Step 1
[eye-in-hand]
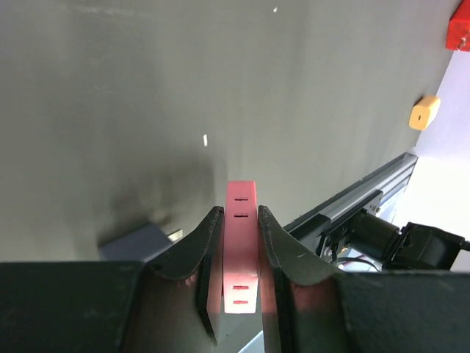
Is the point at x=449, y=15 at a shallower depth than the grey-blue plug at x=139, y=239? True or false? False.
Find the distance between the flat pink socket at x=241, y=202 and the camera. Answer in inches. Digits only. 5.9
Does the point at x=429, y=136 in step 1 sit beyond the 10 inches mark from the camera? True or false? True.
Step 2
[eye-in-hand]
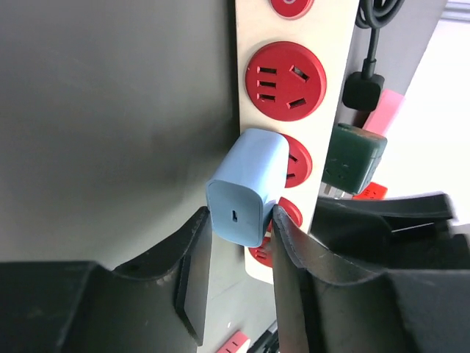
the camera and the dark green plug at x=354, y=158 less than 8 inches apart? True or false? False.
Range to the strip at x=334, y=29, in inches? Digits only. 4.5
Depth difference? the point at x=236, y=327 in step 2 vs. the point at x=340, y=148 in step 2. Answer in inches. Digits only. 1.9
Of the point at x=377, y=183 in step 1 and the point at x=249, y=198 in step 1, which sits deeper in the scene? point at x=377, y=183 in step 1
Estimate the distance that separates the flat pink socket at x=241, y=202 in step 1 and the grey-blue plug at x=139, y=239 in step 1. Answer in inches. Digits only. 2.4
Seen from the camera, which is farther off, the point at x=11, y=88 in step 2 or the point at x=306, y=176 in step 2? point at x=306, y=176 in step 2
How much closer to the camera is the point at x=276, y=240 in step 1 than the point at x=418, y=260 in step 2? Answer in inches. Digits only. 3.9
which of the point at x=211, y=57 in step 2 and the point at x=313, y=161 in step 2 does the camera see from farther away point at x=313, y=161 in step 2
